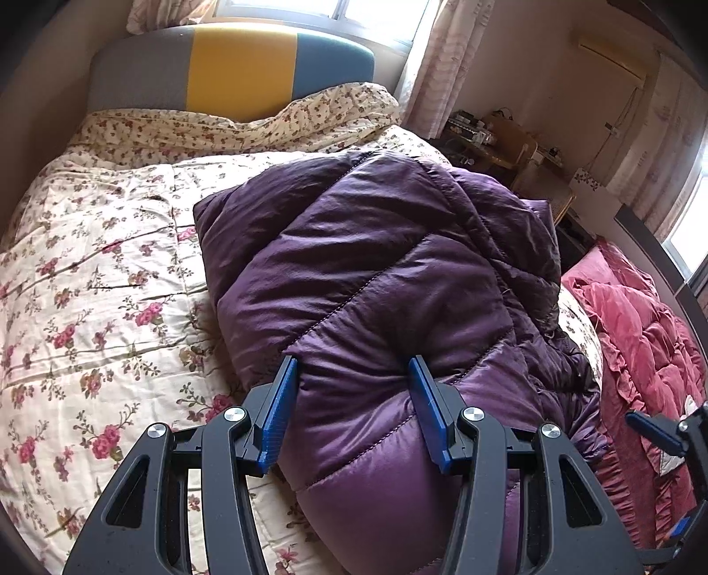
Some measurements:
Pixel (559, 452) or pixel (155, 111), which one's closer? Reply in plain English.
Pixel (559, 452), I think.
Give me the depth of the purple jacket near (376, 266). Give it in centimetres. Reply in plain English.
It's roughly 13.9 centimetres from the lens.
In this image, which is closer: pixel (402, 80) or pixel (152, 188)? Reply in plain English.
Going with pixel (152, 188).
Out of pixel (375, 168) and pixel (472, 144), which one is the farther away? Reply in plain English.
I'd go with pixel (472, 144).
Please tell me the depth of pixel (225, 180) as seen from the camera. Give it in centimetres. Reply in plain English.
About 44.6 centimetres.
